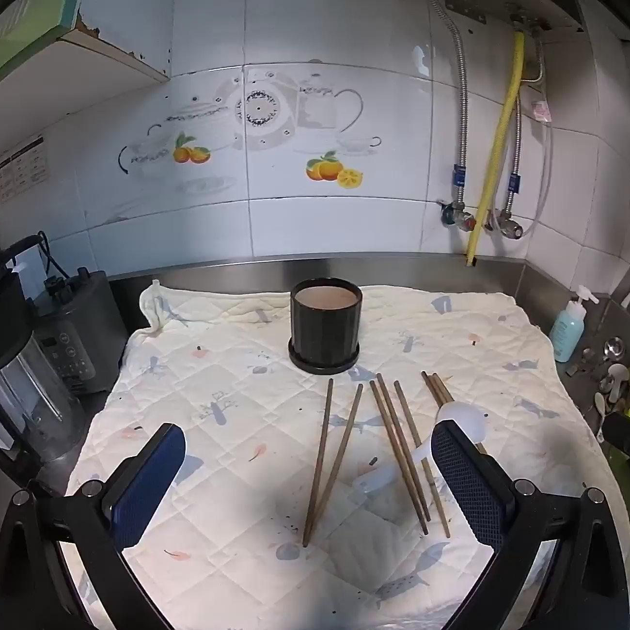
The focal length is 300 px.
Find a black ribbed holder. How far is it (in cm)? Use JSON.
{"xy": [323, 344], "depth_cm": 41.8}
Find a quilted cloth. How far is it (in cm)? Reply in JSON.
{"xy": [221, 559], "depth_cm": 22.5}
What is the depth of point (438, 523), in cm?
24.9
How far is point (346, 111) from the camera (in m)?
0.393
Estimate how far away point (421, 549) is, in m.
0.228
